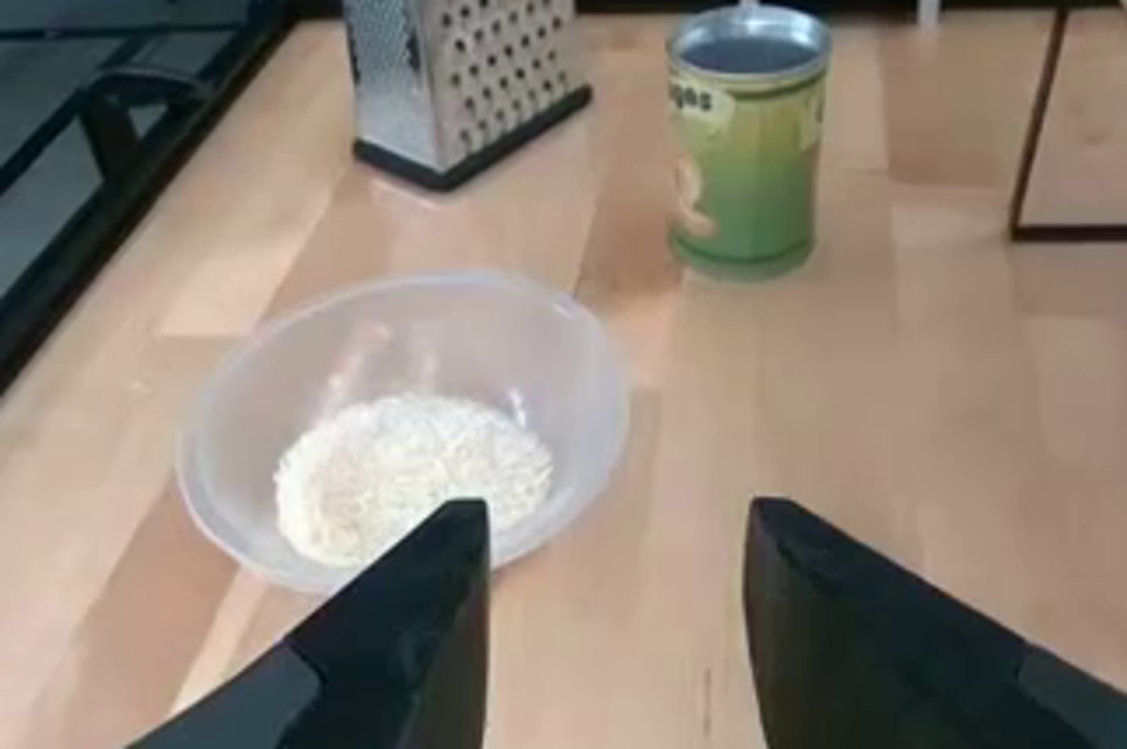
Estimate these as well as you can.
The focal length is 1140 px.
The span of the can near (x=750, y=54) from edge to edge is 2.3 inches.
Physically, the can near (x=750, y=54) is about 4.7 inches in length.
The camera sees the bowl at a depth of 17.8 inches.
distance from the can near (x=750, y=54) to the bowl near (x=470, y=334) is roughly 6.6 inches
